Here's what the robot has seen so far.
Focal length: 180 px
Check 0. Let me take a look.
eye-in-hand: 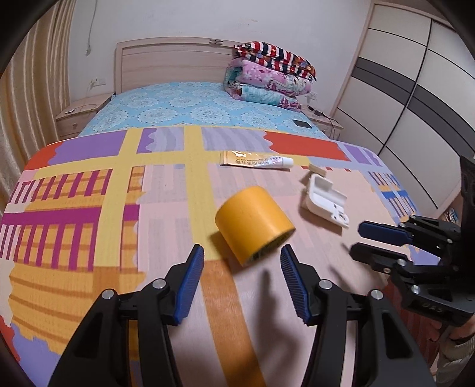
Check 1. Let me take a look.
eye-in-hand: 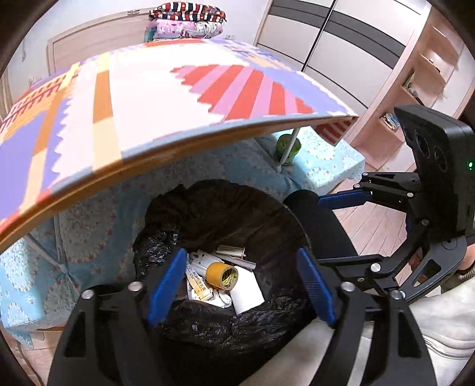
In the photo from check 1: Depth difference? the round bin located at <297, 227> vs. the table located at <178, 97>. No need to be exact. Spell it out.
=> nine centimetres
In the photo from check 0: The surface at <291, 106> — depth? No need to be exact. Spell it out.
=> one hundred eighteen centimetres
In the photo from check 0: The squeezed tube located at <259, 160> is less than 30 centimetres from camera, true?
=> yes
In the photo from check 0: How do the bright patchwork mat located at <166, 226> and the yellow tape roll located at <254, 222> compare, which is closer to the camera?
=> the yellow tape roll
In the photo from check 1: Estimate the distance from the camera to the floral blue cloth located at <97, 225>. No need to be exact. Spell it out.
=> twenty-seven centimetres
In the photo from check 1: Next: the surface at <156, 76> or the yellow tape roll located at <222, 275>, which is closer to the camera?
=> the surface at <156, 76>
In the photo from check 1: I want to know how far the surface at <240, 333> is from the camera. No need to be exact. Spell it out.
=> sixteen centimetres
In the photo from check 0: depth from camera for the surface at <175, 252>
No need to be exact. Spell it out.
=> twelve centimetres
